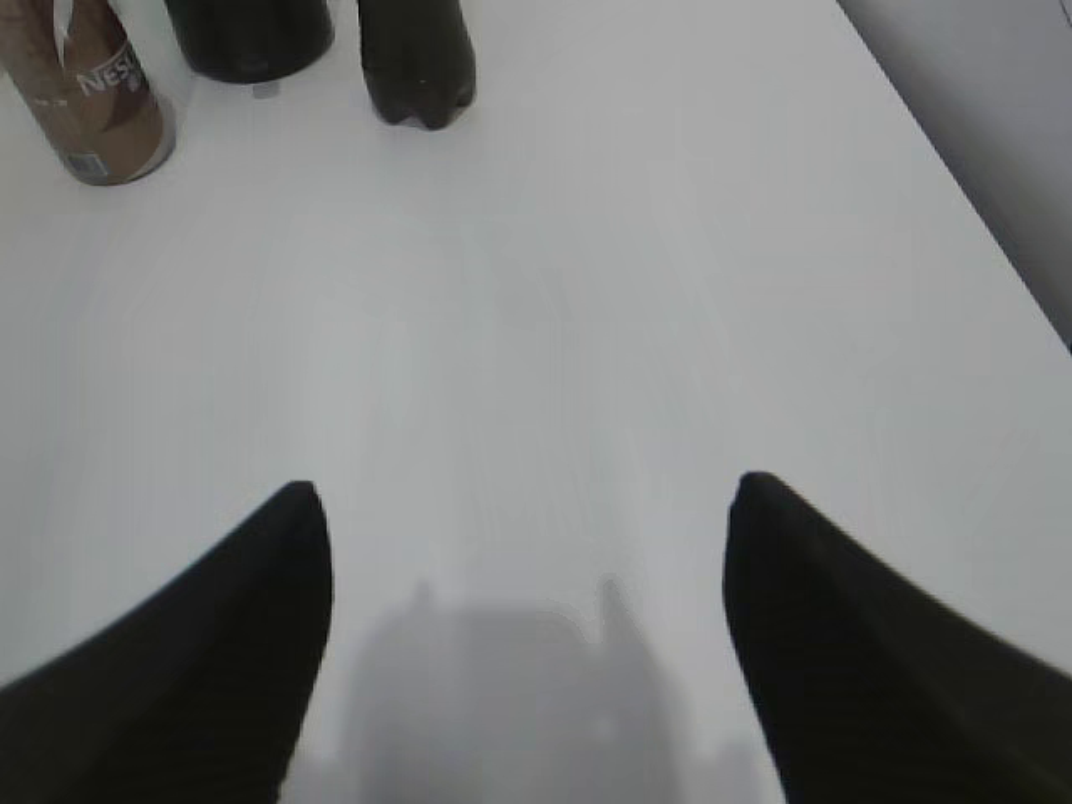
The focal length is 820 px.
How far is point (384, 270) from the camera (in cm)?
37.7
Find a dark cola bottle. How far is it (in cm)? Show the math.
Pixel: (419, 59)
Endpoints: (362, 65), (474, 65)
Size in the image = 474 − 362 = 112 px
Real size ≈ 5.7 cm
Depth = focal length × real size ÷ size in the image = 820 × 5.7 ÷ 112 = 41.7 cm
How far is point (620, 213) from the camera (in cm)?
39.4
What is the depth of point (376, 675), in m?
0.27
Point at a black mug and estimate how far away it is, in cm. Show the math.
Pixel: (231, 41)
Endpoints: (180, 41), (330, 41)
Size in the image = 330 − 180 = 150 px
Real size ≈ 8.0 cm
Depth = focal length × real size ÷ size in the image = 820 × 8.0 ÷ 150 = 43.7 cm
